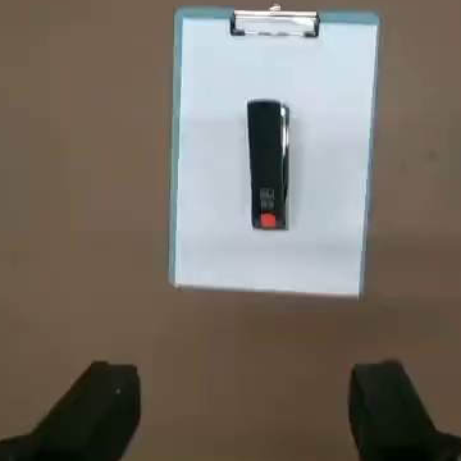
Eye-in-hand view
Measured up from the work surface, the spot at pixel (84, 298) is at 0.0 centimetres.
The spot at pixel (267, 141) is 6.7 centimetres above the work surface.
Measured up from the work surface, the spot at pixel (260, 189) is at 6.1 centimetres.
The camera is 55.0 centimetres above the work surface.
